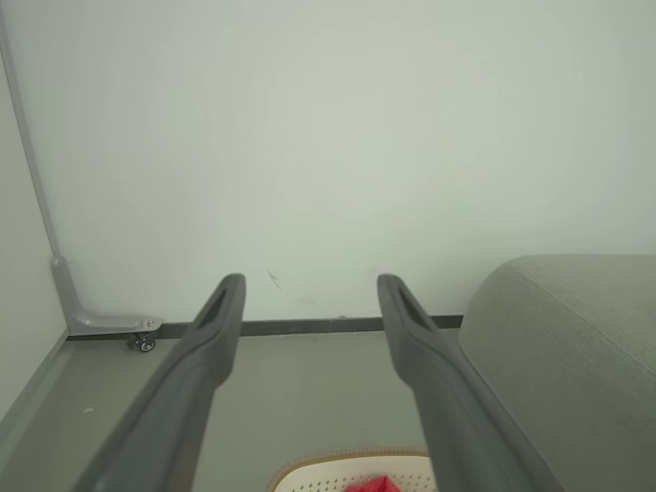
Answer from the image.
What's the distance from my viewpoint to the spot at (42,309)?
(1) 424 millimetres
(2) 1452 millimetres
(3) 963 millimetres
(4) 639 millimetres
(4)
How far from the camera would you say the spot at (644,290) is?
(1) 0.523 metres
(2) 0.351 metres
(1)
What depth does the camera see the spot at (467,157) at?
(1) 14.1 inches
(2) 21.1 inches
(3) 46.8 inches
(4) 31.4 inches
(4)
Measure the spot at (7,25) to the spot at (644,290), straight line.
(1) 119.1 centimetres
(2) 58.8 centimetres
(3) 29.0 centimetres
(1)
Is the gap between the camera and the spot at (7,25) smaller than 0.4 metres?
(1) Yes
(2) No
(2)
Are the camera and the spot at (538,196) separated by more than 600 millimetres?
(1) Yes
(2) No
(1)
